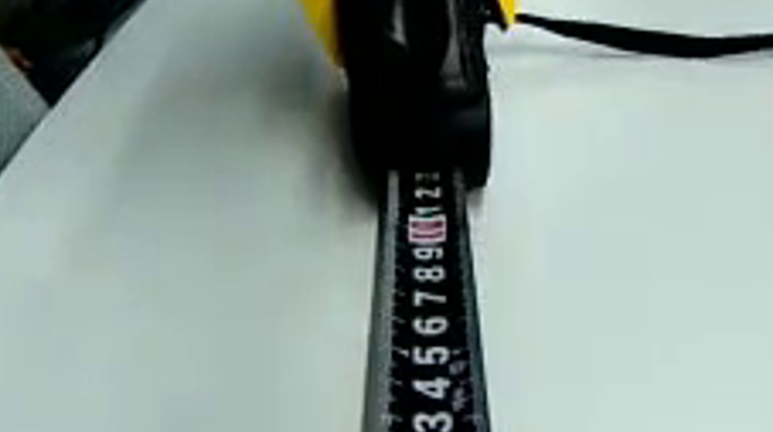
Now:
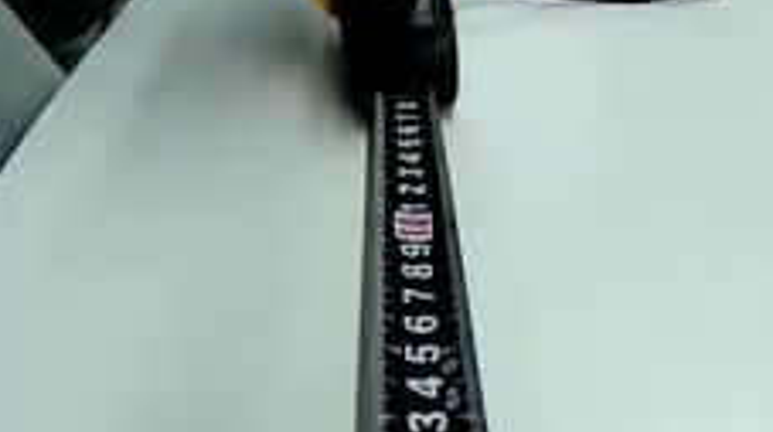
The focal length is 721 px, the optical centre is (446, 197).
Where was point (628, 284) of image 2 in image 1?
out of view
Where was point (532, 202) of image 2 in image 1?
[579, 332]
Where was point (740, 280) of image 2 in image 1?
out of view
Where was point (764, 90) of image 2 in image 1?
out of view
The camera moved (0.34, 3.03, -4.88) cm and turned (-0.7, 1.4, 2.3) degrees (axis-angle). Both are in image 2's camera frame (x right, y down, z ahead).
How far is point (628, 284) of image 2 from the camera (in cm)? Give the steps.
Same point in image 1: out of view, so can't triangulate
Estimated depth ≈ 19.9 cm
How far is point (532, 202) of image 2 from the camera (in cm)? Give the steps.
Same point in image 1: (579, 332)
Lens distortion: small
Without the rotation = (579, 332) rotated by (0.7, -1.4, -2.3) degrees = (566, 317)
Disparity in y = 317 - 202 = 115 px
Pixels from centre = 317 - 197 = 120 px
Depth = (focal length · move down - pixels from centre · move ahead) / disparity = (721 · 3.03 - 120 · (-4.88)) / 115 = (2184.63 - (-585.6)) / 115 = 2770.23 / 115 = 24.1 cm
